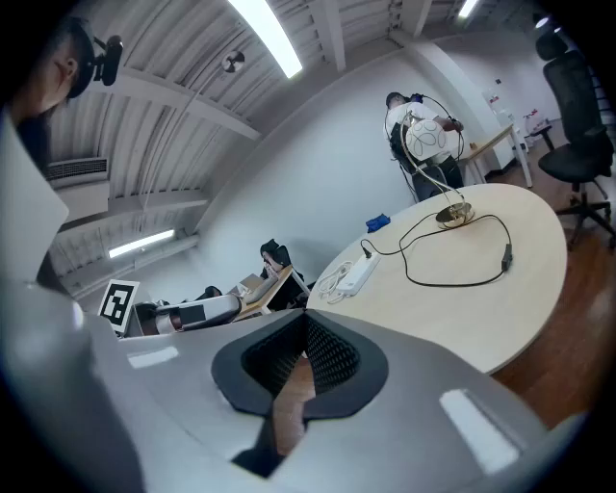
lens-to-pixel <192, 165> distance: 1.70m.
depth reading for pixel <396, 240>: 0.55m.
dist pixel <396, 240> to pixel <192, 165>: 2.70m.
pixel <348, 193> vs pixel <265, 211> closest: Pixel <348, 193>.
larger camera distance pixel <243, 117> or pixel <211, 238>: Pixel <211, 238>.
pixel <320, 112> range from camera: 1.57m.
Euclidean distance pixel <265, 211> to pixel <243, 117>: 1.47m.
